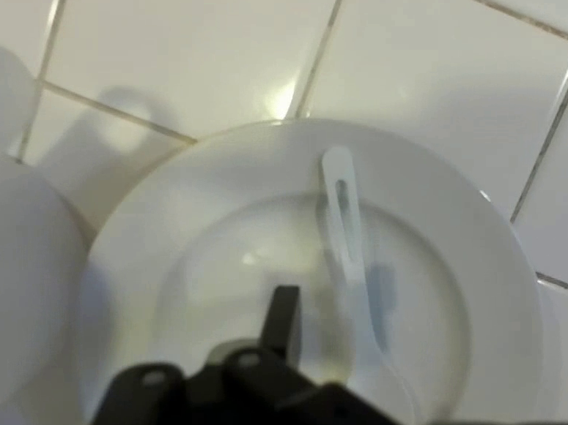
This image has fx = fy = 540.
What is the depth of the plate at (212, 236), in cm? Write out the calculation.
Real span ≈ 19.7 cm
Opposite edges: (87, 265), (533, 274)
Span in the image = sqrt((533 - 87)^2 + (274 - 265)^2) = 446 px
Distance from the camera = focal length * real span / span in the image = 540 * 19.7 / 446 = 23.9 cm
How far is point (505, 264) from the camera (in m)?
0.239
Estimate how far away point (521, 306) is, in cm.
24.3
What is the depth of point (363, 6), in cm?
23.6
